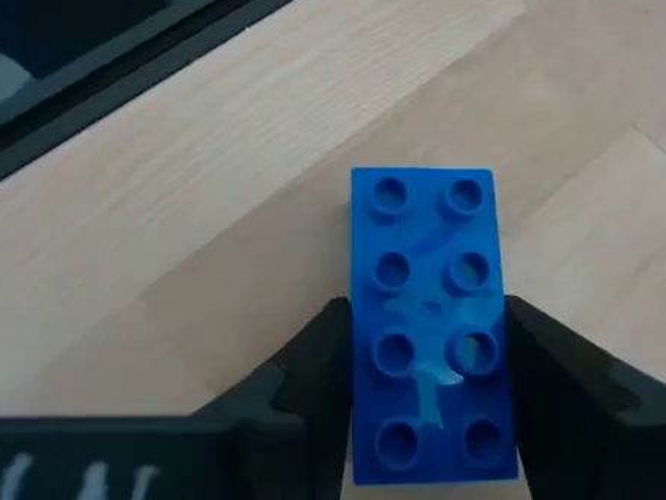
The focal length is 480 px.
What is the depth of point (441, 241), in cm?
10.0
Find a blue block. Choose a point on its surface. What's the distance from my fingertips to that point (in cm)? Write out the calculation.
Where the fingertips would meet: at (418, 318), depth ≈ 10.9 cm
Blue block: at (425, 323), depth ≈ 9.5 cm
Forward = object depth - fingertip depth = 9.5 - 10.9 = -1.4 cm
Right of the fingertips ≈ 0.0 cm
Down from the fingertips ≈ -0.1 cm
Distance = √(forward² + right² + down²) = √((-1.4)² + 0.0² + (-0.1)²) = 1.4 cm
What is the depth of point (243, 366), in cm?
11.0
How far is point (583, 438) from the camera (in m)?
0.064
